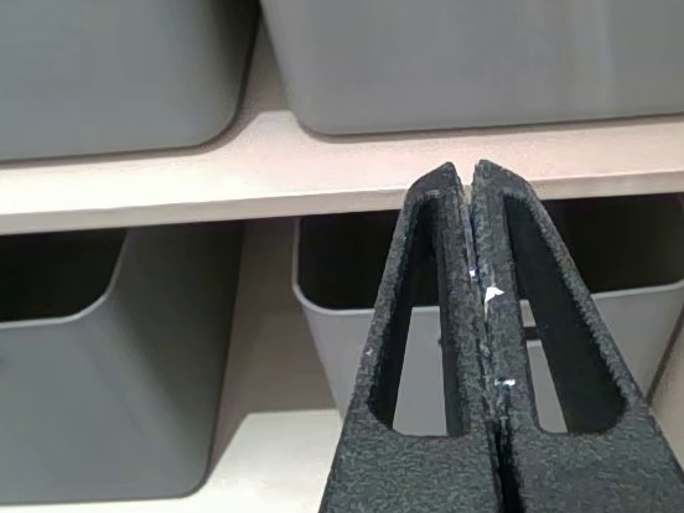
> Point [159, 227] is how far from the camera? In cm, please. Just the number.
60.1
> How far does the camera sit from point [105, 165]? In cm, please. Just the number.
42.6
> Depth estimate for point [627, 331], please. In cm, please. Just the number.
50.3
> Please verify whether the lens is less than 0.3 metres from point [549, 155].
no
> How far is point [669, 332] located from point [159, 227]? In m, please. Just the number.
0.368
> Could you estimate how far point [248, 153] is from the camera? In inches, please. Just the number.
16.6
